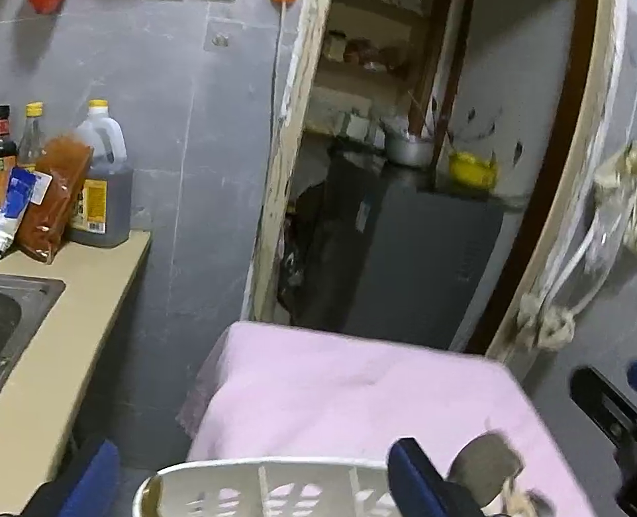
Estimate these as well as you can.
the point at (x=300, y=175) distance from lens: 2014 mm
the point at (x=89, y=263) / the point at (x=394, y=94) distance: 1847 mm
3D dist the point at (x=6, y=296) to the point at (x=300, y=175): 1675 mm
the point at (x=193, y=412)-the point at (x=6, y=296) closer to camera: the point at (x=6, y=296)
nearer item, the point at (x=89, y=263) vs the point at (x=394, y=94): the point at (x=89, y=263)
camera range to the point at (x=465, y=266): 1368 mm
direct distance the point at (x=465, y=266)–the point at (x=265, y=75): 981 mm
